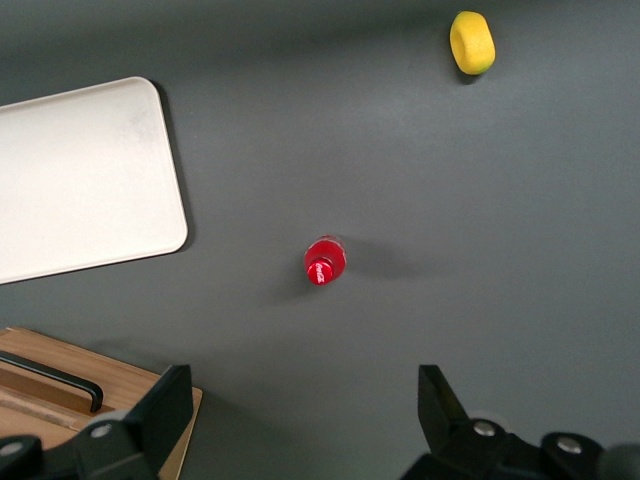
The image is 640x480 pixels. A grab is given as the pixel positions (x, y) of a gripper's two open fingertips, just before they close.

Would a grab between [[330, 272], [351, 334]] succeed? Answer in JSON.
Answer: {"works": false, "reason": "finger_hits_object"}

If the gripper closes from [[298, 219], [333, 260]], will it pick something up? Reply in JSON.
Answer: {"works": false, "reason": "finger_hits_object"}

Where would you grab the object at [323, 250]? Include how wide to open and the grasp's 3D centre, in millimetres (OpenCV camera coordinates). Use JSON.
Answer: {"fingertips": [[309, 243], [340, 287]], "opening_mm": 61, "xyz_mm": [1, 28, 435]}

